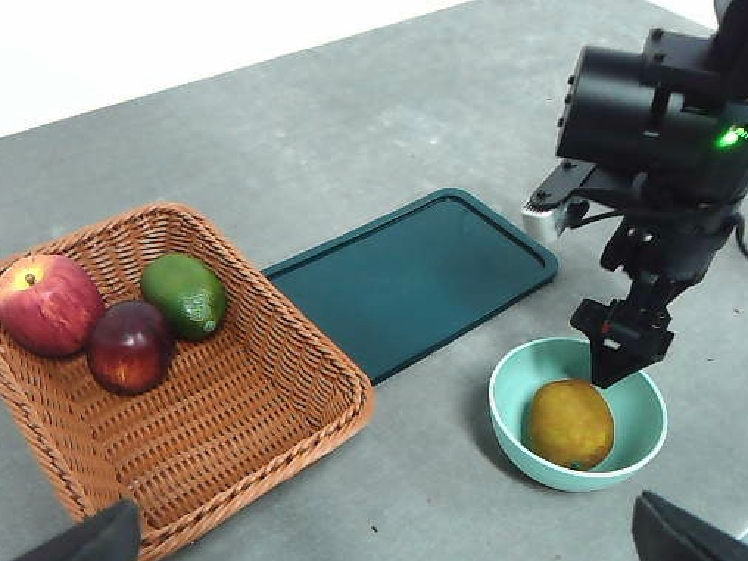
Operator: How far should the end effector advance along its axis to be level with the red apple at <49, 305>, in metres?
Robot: The red apple at <49, 305> is 0.35 metres ahead.
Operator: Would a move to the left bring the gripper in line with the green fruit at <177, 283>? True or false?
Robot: True
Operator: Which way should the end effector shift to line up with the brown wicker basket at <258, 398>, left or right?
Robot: For the brown wicker basket at <258, 398>, it's left.
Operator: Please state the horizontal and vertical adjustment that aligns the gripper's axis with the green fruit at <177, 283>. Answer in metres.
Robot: The in-plane displacement from the gripper axis to the green fruit at <177, 283> amounts to 0.16 metres to the left and 0.06 metres down.
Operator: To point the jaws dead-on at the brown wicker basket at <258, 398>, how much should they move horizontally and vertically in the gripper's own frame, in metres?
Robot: You'd move 0.10 metres to the left and 0.14 metres down.
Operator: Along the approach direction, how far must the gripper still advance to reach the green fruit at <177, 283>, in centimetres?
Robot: Estimated 39 centimetres.
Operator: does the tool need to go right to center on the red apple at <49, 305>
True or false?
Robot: False
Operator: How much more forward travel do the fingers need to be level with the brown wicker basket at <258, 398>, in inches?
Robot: Still 14 inches.
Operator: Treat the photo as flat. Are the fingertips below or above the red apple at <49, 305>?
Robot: The fingertips appear below the red apple at <49, 305> in the photo.
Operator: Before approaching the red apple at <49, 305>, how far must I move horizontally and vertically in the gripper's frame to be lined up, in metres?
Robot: The alignment correction needed for the red apple at <49, 305> in gripper coordinates is 0.24 metres to the left and 0.06 metres down.
